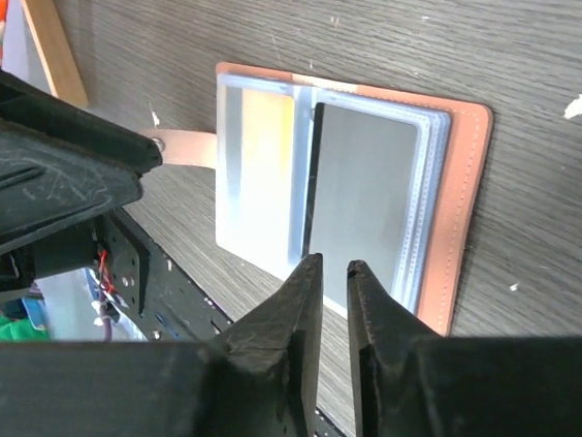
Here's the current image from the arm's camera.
### Farther one, the surface at <443, 116> or the surface at <494, 362>? Tell me briefly.
The surface at <443, 116> is the farther one.

### Say the depth of the surface at <368, 380>. Tell me briefly.
That's 6.6cm.

### How far does the camera sit from the surface at <50, 0>? Tell me briefly.
It's 44.1cm away.

### What's the camera depth reading for the surface at <154, 116>? Tell me briefly.
About 33.0cm from the camera.

### What is the depth value of the surface at <56, 294>? Tell me briefly.
Looks like 66.7cm.

### i need the depth for the surface at <493, 197>
Tell me briefly.
Roughly 14.6cm from the viewpoint.

### Judging from the image, how far is the surface at <494, 362> from the surface at <443, 116>? Tell me briefly.
Approximately 12.9cm.

### Distance of the surface at <154, 116> relative to the surface at <368, 380>? Tell me briefly.
30.2cm or so.

